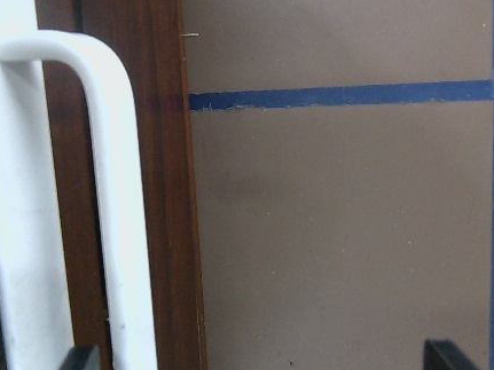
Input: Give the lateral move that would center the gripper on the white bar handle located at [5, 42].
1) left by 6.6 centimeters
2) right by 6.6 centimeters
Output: 1
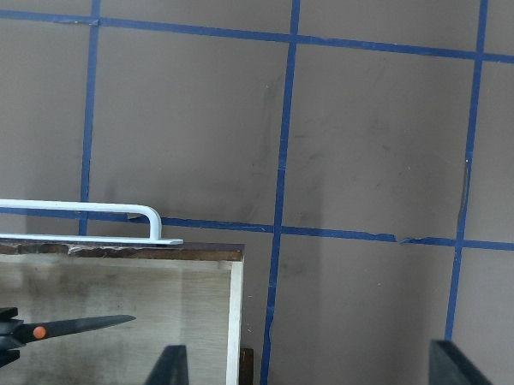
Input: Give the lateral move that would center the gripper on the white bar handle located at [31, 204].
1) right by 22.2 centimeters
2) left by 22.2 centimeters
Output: 2
